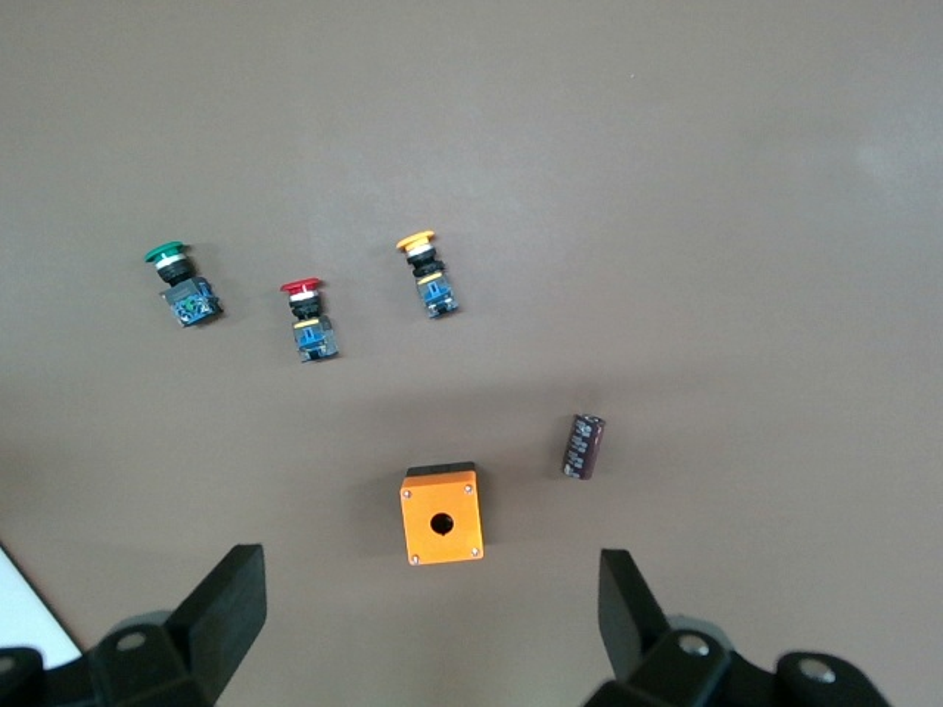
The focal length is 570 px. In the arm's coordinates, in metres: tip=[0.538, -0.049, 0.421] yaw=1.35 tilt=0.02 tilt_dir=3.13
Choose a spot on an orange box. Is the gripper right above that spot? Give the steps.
Orange box: at (436, 494)
Going straight down, the gripper lands at: (462, 375)
Error right in the image ≈ -0.024 m
Error up in the image ≈ -0.106 m
Image right, in the arm's axes = (cos(yaw), sin(yaw)) = (cos(1.35), sin(1.35)) = (0.219, 0.976)
Image up, in the arm's axes = (-sin(yaw), cos(yaw)) = (-0.976, 0.219)
Move = error right × image right + error up × image up = -0.024 × (0.219, 0.976) + (-0.106) × (-0.976, 0.219) = (0.098, -0.047) m
Target = tip + move = (0.538, -0.049) + (0.098, -0.047) = (0.636, -0.096) m
Distance to move = √(0.098² + (-0.047)²) = 0.109 m
Lined up (within 0.02 m)? 0.109 ≥ 0.02, so no
